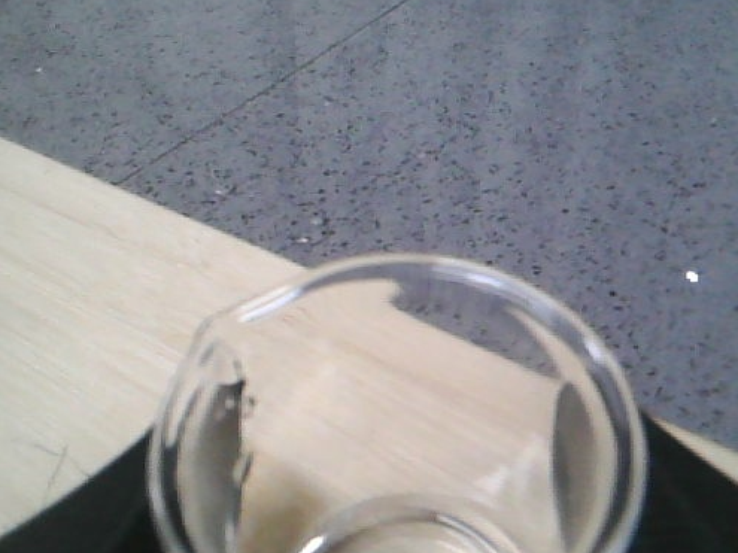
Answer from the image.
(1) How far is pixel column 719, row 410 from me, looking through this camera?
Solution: 6.5 in
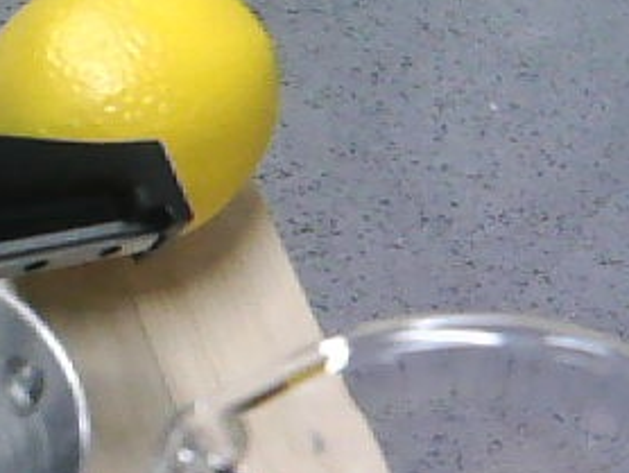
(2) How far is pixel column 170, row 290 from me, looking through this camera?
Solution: 11.7 in
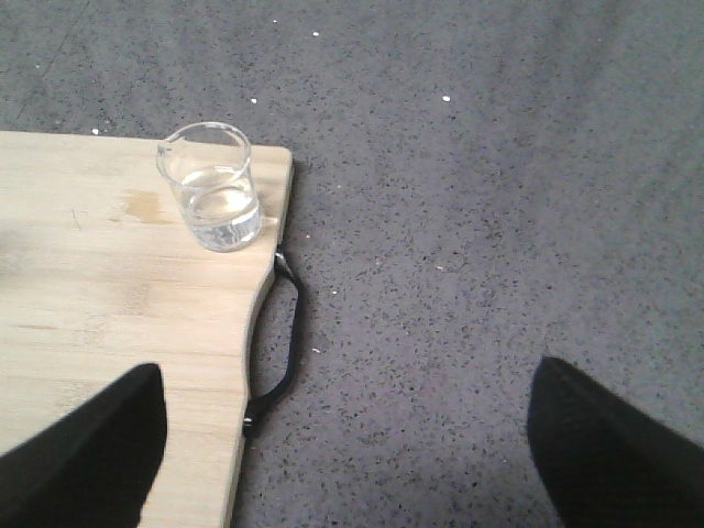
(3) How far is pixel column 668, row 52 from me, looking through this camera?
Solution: 18.4 in
